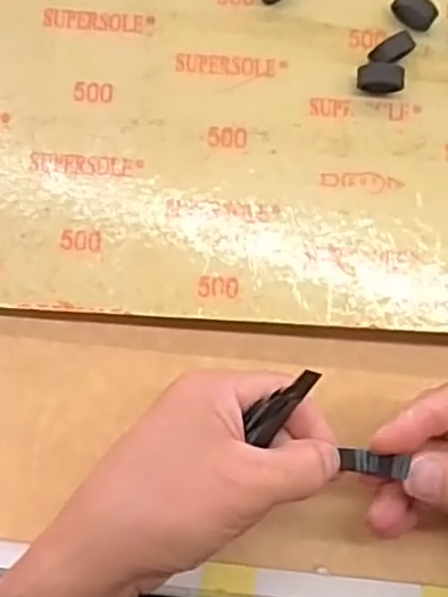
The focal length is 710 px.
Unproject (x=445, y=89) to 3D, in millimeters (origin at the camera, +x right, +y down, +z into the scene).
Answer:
(107, -101, 349)

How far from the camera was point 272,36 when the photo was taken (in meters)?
0.349

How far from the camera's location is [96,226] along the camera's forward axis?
333mm

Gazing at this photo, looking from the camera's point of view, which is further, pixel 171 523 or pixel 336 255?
pixel 336 255

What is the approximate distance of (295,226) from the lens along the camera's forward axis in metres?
0.336

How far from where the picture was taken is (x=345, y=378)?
0.340 metres

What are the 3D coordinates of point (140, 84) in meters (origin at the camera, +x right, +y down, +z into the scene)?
(-0.040, -0.103, 0.343)

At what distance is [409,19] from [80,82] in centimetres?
16.2

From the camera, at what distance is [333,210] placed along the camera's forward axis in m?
0.338

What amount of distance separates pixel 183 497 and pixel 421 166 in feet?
0.640

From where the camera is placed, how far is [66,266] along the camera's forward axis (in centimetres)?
33.1

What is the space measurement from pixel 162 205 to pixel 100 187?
31 mm

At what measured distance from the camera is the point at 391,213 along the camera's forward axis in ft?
1.113

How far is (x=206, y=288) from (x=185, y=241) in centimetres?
2.4

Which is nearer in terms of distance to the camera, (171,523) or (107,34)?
(171,523)

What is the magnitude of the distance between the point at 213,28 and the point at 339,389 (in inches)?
7.29

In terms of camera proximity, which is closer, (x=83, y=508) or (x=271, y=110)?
(x=83, y=508)

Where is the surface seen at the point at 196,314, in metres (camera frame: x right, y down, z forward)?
(-0.013, 0.007, 0.328)

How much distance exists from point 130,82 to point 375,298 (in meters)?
0.156

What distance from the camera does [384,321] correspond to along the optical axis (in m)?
0.329

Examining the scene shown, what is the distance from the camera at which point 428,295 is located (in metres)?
0.332
